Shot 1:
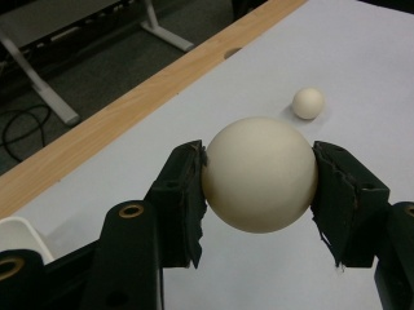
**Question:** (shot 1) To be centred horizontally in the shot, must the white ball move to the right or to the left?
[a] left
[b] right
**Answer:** [a] left

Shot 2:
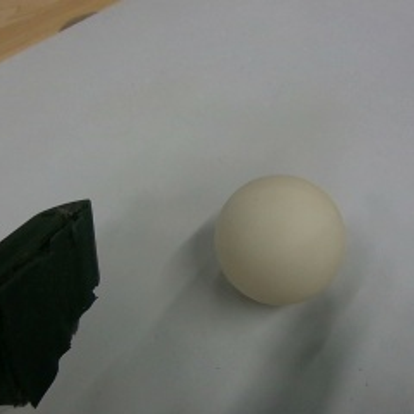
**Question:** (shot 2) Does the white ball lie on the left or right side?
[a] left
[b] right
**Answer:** [b] right

